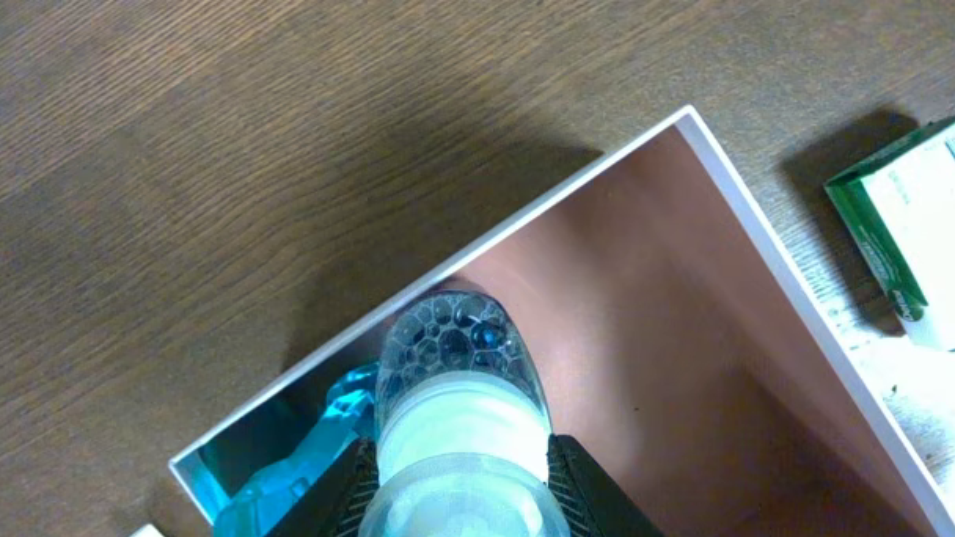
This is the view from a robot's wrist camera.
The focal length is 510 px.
- How far to go forward till I'm level with the small green-and-white box seen at (x=899, y=195)? Roughly is fine. Spell it out.
- one hundred thirty-one millimetres
- Determine whether the small green-and-white box seen at (x=899, y=195) is positioned to the right of the gripper in the frame.
- yes
- How far would the fingers have to move in a straight line to touch the bottle seen at (x=462, y=509)? Roughly is fine. Spell it out.
- sixteen millimetres
